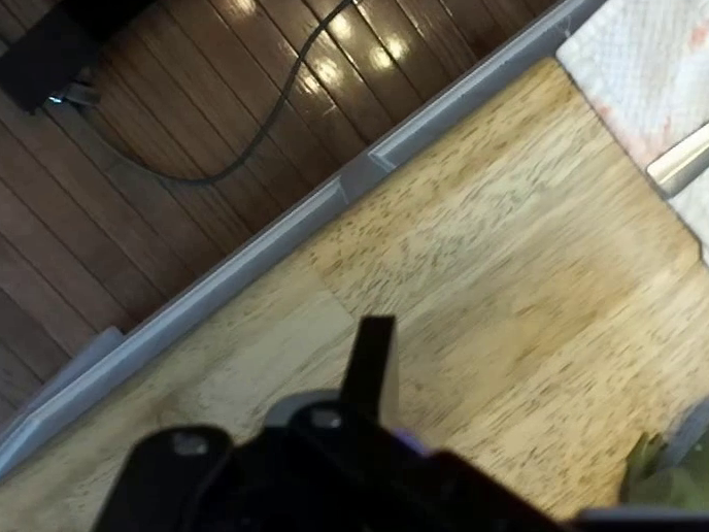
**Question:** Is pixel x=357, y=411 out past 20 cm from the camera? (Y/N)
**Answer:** N

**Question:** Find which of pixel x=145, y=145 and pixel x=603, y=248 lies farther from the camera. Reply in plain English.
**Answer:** Pixel x=145, y=145 is the farther one.

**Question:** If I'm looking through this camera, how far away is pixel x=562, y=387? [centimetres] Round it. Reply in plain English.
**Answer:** Looks like 35 cm.

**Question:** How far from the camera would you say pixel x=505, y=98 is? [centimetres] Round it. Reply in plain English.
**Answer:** Somewhere near 32 cm.

